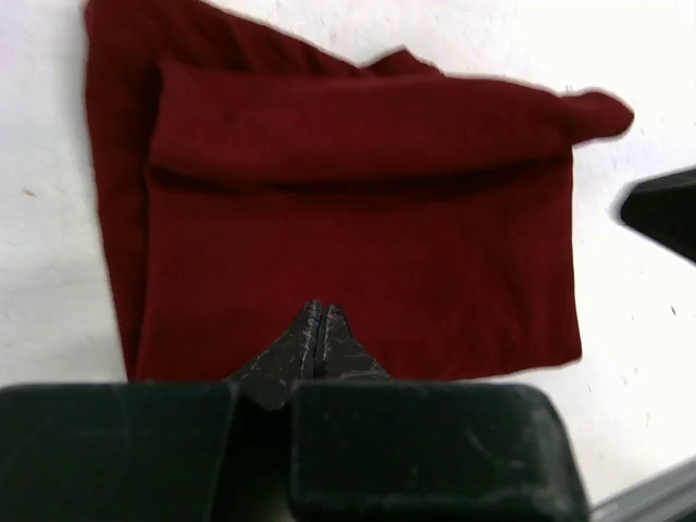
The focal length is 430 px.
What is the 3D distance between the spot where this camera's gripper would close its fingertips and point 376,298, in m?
0.087

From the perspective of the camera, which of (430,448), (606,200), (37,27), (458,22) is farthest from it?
(606,200)

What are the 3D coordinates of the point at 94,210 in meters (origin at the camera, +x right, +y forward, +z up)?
(-0.112, 0.193, 0.025)

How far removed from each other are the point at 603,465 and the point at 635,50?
0.347 m

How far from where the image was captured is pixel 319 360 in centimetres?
9.3

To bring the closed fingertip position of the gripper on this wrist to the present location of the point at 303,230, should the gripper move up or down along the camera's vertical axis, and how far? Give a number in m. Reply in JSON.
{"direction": "up", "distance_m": 0.035}

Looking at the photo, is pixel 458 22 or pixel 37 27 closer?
pixel 37 27

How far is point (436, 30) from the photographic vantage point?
0.868 ft

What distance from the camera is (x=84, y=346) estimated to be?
0.636 ft

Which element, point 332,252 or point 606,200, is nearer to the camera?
point 332,252

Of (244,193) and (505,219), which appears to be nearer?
(244,193)

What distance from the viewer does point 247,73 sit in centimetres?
19.9

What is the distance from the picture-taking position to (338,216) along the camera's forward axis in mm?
226

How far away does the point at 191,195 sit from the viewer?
0.201m

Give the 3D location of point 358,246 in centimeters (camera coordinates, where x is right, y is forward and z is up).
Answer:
(1.0, 23.0, 1.0)

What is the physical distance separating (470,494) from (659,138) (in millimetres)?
449

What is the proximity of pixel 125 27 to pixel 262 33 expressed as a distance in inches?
2.36

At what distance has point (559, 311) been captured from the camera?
257mm

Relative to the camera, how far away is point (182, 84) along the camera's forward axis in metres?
0.177

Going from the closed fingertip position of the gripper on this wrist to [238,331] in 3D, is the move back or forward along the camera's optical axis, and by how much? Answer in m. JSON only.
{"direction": "forward", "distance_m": 0.056}

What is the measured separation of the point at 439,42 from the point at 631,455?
14.89 inches

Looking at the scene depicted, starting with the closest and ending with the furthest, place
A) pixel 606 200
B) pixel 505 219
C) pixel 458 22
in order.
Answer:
pixel 505 219
pixel 458 22
pixel 606 200

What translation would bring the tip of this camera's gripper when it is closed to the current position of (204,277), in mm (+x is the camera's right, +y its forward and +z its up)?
(-58, 51, 11)

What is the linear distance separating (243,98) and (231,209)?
5.2cm

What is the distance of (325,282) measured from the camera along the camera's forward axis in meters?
0.223

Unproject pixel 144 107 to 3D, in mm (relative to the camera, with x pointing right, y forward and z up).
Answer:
(-89, 193, 72)

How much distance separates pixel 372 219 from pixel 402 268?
0.032 meters
